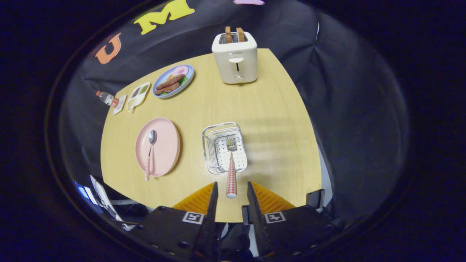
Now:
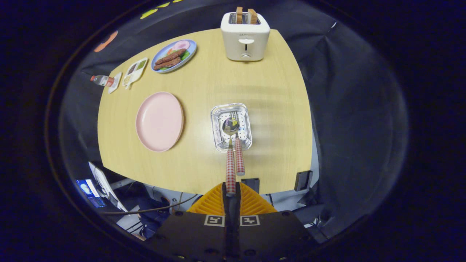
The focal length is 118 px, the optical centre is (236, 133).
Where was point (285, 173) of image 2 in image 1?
[293, 195]
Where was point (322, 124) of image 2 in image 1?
[328, 142]
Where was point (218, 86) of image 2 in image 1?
[215, 110]
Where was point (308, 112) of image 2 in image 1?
[311, 128]
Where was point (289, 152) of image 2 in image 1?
[295, 174]
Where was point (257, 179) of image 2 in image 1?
hidden
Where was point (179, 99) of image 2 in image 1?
[176, 126]
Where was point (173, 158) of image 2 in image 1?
[169, 183]
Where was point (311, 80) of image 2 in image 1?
[310, 98]
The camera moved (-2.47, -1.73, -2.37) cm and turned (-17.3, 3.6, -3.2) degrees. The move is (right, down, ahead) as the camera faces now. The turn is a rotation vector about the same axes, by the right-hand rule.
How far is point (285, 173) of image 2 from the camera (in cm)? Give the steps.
In image 1: (293, 195)
Lens distortion: too large to triangulate
Estimated depth ≈ 31.1 cm
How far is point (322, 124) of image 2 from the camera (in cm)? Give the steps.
In image 1: (328, 142)
Lens distortion: too large to triangulate
Estimated depth ≈ 78.7 cm
